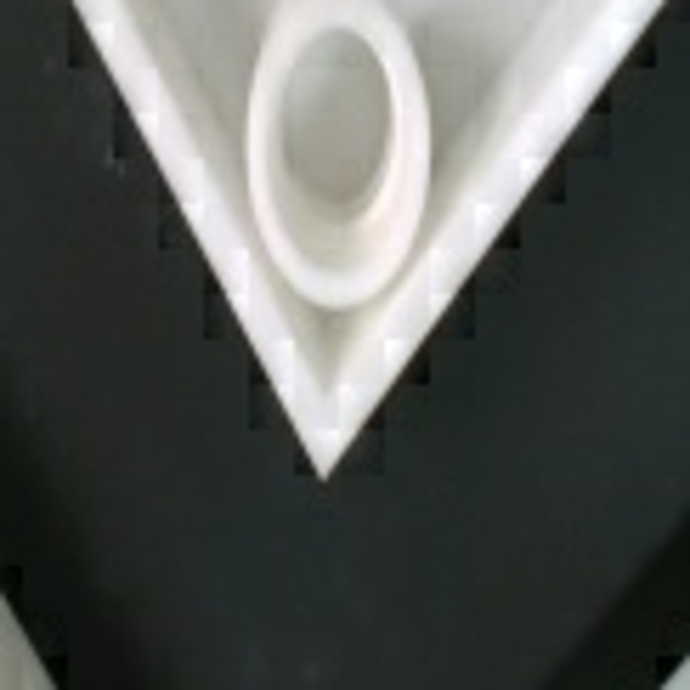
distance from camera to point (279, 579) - 20 cm
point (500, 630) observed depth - 20 cm
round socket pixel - (336, 144)
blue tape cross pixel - Not in this picture
